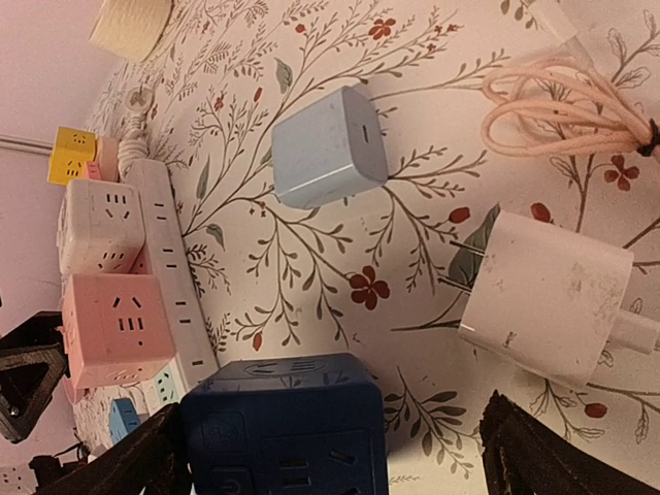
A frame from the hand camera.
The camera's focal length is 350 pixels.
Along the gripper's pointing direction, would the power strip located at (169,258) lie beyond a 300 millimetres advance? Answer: No.
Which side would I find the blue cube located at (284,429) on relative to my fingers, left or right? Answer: Left.
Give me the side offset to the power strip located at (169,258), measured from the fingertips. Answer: 115 millimetres to the left.
